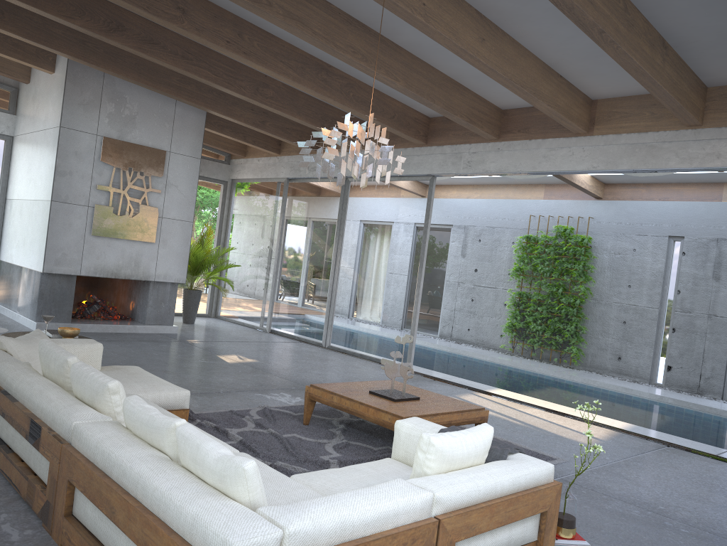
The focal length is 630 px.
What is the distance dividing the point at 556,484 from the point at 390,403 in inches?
74.1

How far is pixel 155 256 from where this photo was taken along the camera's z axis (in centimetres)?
924

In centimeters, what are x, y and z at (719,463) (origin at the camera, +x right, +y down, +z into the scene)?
(325, 173, 574)

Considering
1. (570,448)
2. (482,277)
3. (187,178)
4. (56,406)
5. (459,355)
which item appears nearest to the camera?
(56,406)

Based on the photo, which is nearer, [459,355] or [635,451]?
[635,451]

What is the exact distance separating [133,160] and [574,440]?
6752 mm

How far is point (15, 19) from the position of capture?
718cm

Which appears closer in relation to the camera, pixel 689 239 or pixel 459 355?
pixel 689 239

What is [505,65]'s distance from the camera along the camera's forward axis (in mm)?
5793

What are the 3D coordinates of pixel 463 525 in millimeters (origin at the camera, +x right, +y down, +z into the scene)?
(418, 1048, 2621)

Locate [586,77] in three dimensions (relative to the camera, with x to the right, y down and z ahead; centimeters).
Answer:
(227, -199, 641)

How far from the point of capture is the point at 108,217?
28.4ft

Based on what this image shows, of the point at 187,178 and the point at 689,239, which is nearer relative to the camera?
the point at 187,178

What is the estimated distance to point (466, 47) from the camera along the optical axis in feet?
17.7

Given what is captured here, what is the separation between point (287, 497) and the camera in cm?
282

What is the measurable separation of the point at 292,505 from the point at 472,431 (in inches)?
45.5

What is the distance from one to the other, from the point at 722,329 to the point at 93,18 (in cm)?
962

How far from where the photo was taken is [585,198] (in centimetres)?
1163

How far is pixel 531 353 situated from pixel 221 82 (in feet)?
24.6

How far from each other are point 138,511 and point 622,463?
4.33m

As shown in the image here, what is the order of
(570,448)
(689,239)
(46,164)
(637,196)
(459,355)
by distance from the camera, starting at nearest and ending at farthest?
(570,448)
(46,164)
(689,239)
(637,196)
(459,355)

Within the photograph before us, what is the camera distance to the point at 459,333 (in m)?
13.3

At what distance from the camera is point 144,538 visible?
86.4 inches
